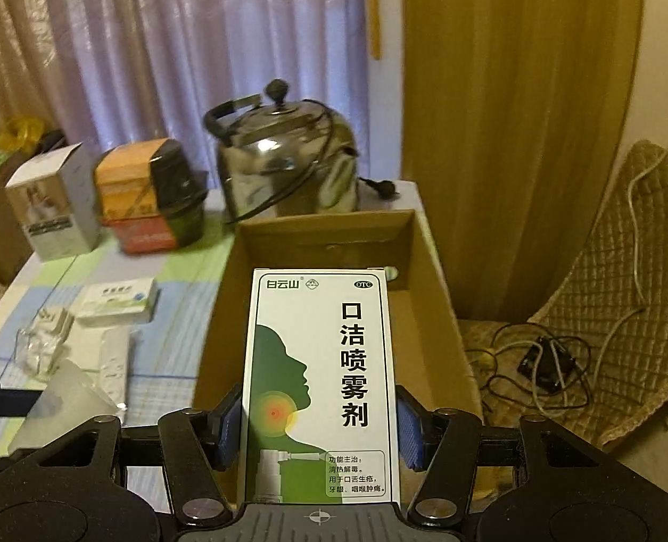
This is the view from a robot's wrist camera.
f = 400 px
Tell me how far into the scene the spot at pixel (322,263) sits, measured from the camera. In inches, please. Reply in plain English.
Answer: Measured from the camera, the spot at pixel (322,263) is 19.8 in away.
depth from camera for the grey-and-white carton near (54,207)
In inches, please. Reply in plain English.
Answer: The camera is separated from the grey-and-white carton near (54,207) by 23.0 in.
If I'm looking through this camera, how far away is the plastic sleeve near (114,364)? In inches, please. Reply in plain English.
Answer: From the viewpoint of this photo, the plastic sleeve near (114,364) is 17.5 in away.
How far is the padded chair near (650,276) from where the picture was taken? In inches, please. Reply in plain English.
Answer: The padded chair near (650,276) has a depth from the camera of 21.5 in.
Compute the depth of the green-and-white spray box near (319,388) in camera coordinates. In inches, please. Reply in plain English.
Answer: The camera's distance to the green-and-white spray box near (319,388) comes out to 4.9 in.
